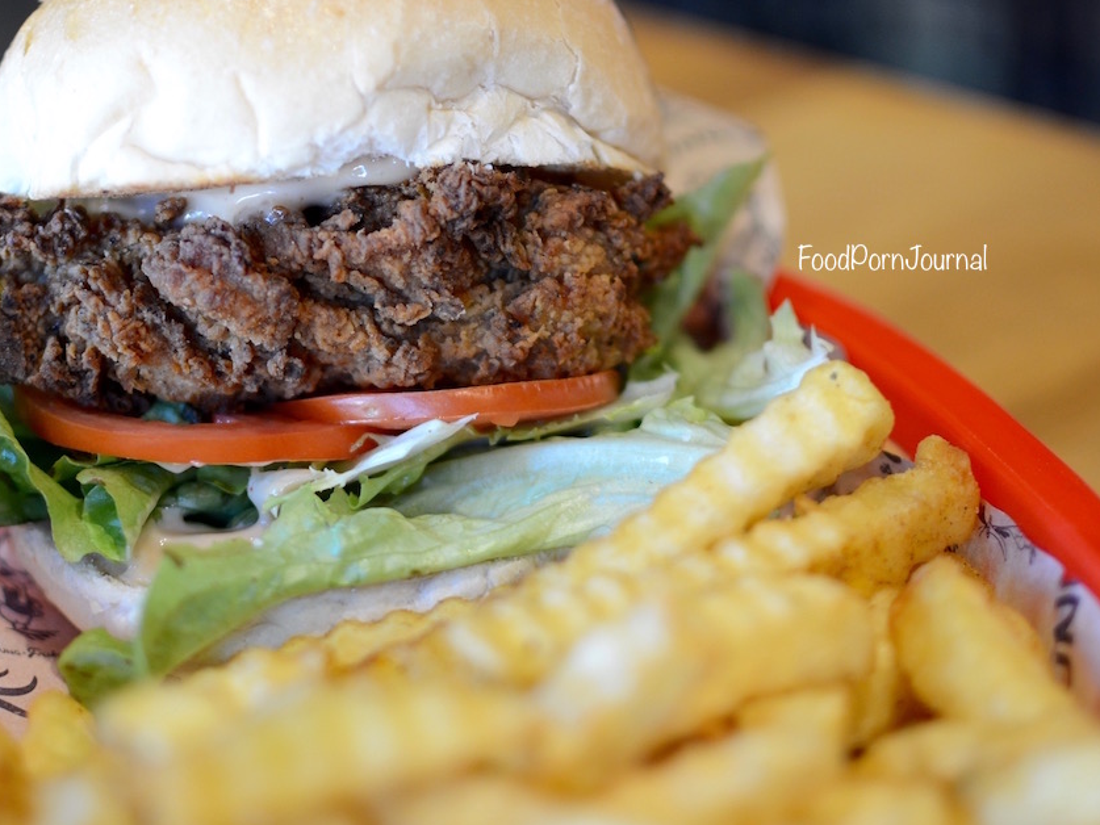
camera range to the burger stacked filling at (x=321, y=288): 30.0cm.
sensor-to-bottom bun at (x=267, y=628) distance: 28.7cm.
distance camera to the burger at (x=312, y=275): 29.8cm.
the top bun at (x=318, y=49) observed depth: 28.3cm.
